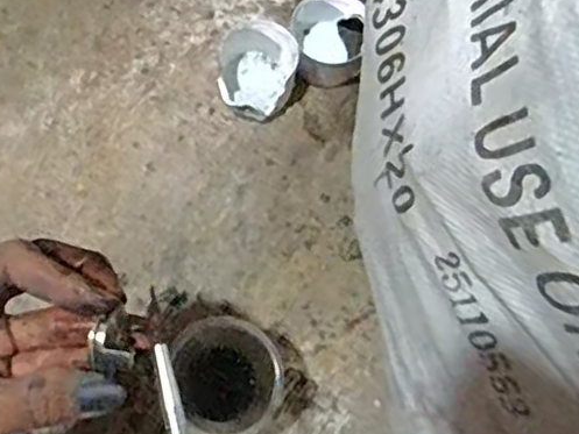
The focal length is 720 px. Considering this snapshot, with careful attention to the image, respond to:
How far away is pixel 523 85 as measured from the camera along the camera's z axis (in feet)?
0.995

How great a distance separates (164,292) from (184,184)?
0.088 metres

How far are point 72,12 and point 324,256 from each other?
0.304 metres

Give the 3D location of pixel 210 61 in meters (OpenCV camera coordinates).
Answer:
(-0.069, -0.135, 0.603)

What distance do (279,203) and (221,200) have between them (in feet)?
0.151

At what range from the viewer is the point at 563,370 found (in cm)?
33.1

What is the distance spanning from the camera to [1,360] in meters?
0.300

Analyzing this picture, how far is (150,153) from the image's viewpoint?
0.581 m

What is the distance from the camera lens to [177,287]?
554mm

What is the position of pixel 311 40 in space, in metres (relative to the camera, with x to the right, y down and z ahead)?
(0.019, -0.157, 0.626)

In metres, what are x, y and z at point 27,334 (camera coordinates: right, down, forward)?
(-0.109, 0.048, 0.298)

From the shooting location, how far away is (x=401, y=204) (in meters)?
0.388

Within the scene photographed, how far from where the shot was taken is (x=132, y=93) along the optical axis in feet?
1.935

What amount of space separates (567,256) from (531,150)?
4.3 centimetres

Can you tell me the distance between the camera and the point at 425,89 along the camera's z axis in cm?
36.6

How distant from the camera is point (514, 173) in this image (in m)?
0.310

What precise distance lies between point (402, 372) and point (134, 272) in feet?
0.711
